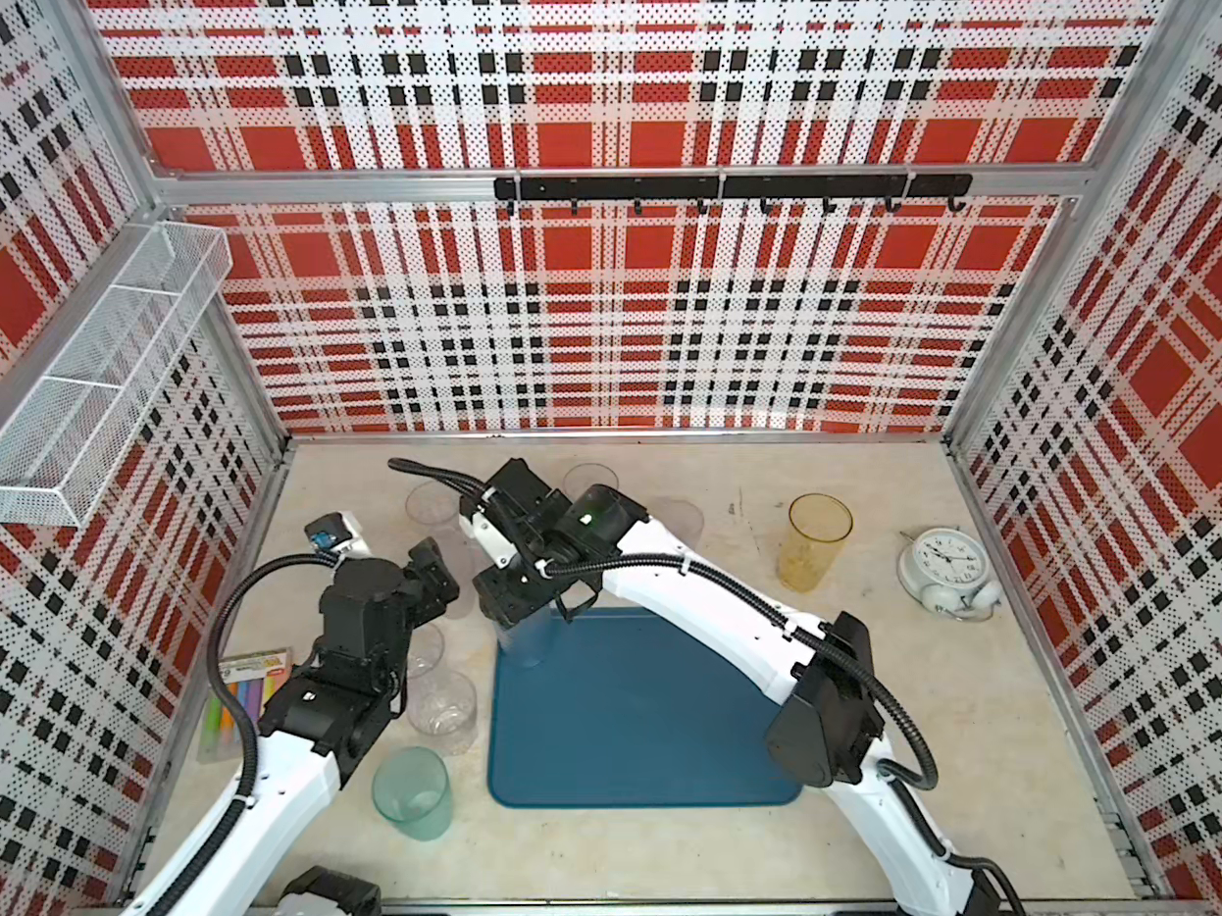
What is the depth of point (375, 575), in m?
0.60
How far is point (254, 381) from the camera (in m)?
1.16
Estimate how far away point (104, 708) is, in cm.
84.1
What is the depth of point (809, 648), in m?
0.54
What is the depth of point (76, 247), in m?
0.80
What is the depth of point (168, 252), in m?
0.92
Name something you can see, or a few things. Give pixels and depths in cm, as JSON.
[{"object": "green textured plastic cup", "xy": [413, 794], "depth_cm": 84.9}, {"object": "yellow plastic cup", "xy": [816, 531], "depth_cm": 93.3}, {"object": "white alarm clock", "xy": [944, 570], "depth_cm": 100.9}, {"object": "white wire mesh basket", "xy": [70, 435], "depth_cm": 71.5}, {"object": "black hook rail", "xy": [568, 188], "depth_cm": 89.7}, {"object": "teal plastic tray", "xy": [588, 708], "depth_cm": 91.1}]
